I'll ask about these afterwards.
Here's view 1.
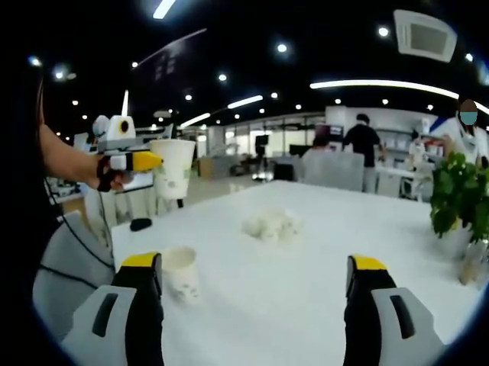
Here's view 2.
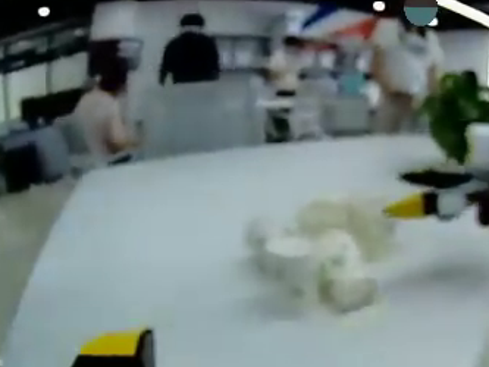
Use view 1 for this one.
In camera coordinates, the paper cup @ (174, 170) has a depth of 20 centimetres.
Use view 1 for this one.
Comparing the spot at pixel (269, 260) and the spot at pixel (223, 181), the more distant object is the spot at pixel (223, 181).
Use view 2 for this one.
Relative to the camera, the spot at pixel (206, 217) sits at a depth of 62 centimetres.
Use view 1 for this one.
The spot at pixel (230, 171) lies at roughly 595 centimetres from the camera.
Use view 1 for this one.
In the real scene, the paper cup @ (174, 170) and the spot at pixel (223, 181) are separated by 523 centimetres, point to point.
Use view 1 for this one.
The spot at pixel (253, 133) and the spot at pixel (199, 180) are 265 centimetres apart.
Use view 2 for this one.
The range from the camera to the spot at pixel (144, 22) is 437 centimetres.
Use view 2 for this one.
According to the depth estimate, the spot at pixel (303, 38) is 501 centimetres from the camera.
